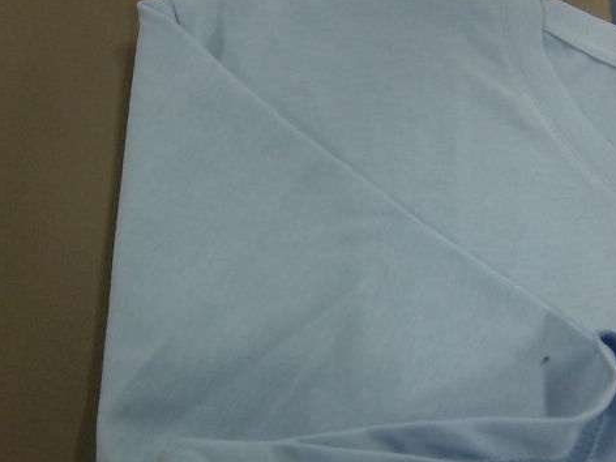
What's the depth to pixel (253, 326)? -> Roughly 18.9 cm
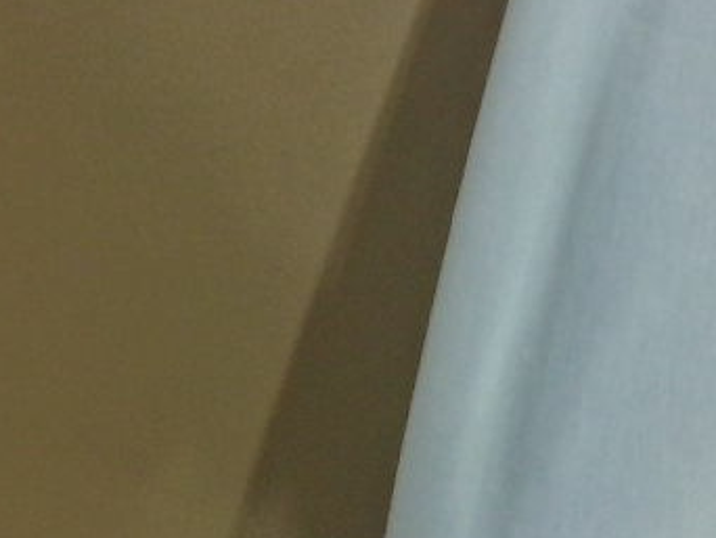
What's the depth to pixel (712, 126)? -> Roughly 17.9 cm
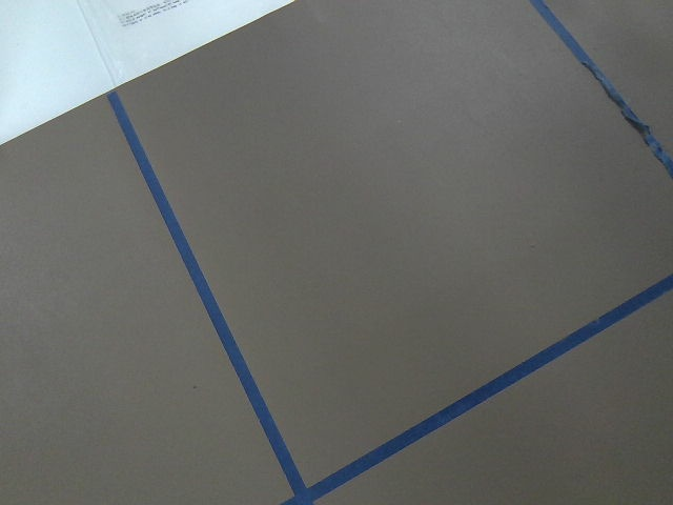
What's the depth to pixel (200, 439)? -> Roughly 38.1 cm
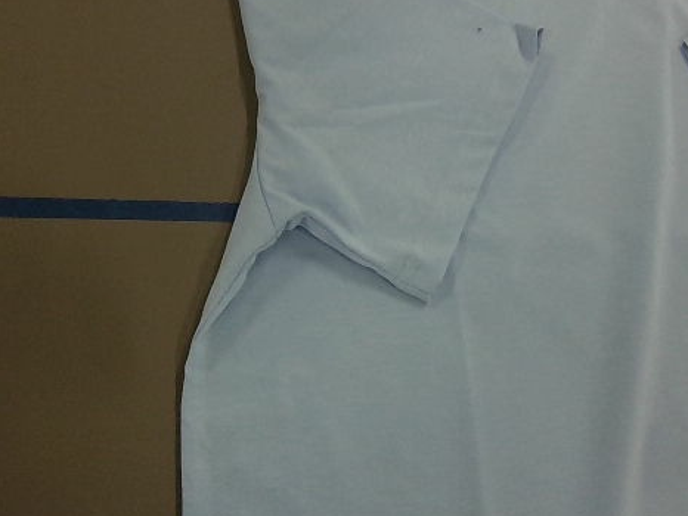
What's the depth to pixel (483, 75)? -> Roughly 39.7 cm
